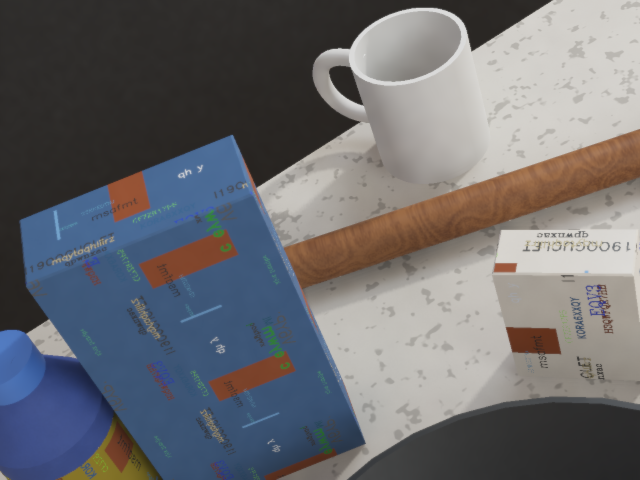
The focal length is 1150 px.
Who is nearer to the camera, point (346, 373) or point (533, 58)? point (346, 373)
Out of the mug at (419, 111) and the box at (192, 320), which one is the farther away? the mug
which is deeper point (76, 227) or point (205, 141) point (205, 141)
Any idea how far the mug at (419, 111) is from the box at (192, 320) in inches? around 8.5 inches
Could you estimate how far point (172, 322) is from the camera in inches? around 18.4 inches
